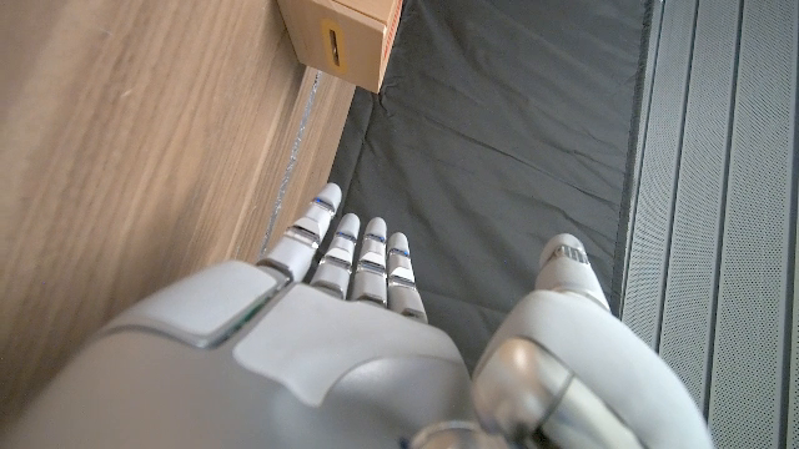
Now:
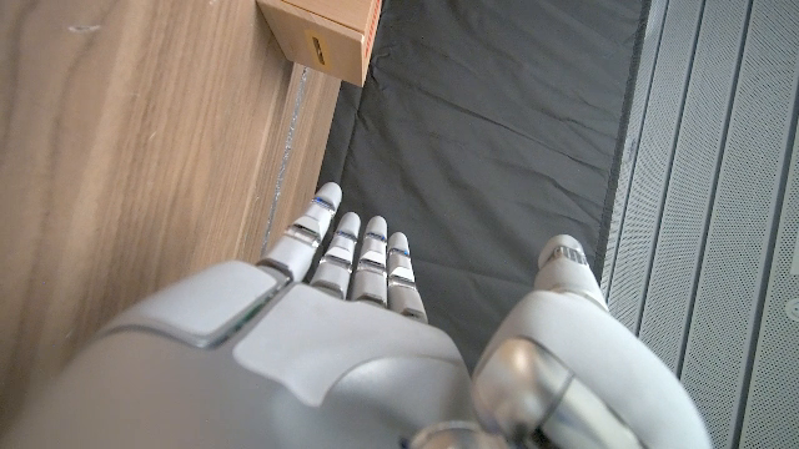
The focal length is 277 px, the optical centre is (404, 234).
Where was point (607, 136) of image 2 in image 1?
[615, 170]
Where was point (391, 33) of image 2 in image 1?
[401, 64]
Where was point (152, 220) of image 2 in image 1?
[116, 203]
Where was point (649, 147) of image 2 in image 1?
[650, 187]
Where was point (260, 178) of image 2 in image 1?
[260, 185]
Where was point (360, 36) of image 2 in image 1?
[381, 27]
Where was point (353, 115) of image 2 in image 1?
[361, 139]
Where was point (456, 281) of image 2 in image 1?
[464, 315]
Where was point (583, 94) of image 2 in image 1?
[589, 129]
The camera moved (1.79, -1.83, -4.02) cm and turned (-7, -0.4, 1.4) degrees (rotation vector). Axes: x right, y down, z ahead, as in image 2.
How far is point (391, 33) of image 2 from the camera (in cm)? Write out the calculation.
In image 1: (401, 64)
Lens distortion: small, but non-square pixels can throw off triangulation
Estimated depth ≈ 69.1 cm
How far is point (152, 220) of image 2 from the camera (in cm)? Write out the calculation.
In image 1: (116, 203)
Lens distortion: small
Corrected for the turn = (116, 203) rotated by (7, 0.4, -1.4) degrees = (113, 176)
Parallax in y = 176 - 220 = -44 px
Pixels from centre = 176 - 234 = -58 px
Depth = (focal length * move down - pixels from centre * move ahead) / parallax = (277 * (-1.83) - (-58) * (-4.02)) / (-44) = (-506.91 - 233.16) / (-44) = -740.07 / (-44) = 16.8 cm
